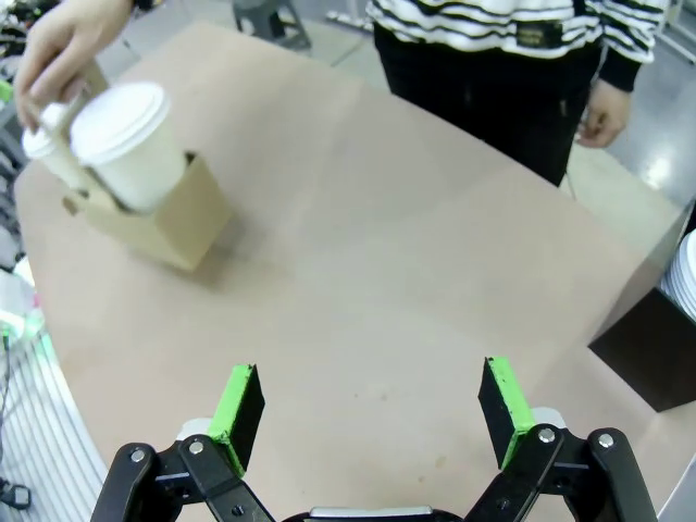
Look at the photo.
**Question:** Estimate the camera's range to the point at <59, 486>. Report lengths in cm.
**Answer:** Roughly 49.4 cm from the viewpoint.

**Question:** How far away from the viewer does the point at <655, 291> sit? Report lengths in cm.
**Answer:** The camera is 21.1 cm from the point at <655, 291>.

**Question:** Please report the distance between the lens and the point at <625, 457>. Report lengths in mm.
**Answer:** Estimated at 74 mm.

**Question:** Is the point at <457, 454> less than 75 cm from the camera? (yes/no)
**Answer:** Yes.

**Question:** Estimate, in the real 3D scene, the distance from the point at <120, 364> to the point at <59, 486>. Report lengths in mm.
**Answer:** My estimate is 372 mm.

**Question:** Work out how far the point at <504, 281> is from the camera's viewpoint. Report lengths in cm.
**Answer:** Its depth is about 38.0 cm.

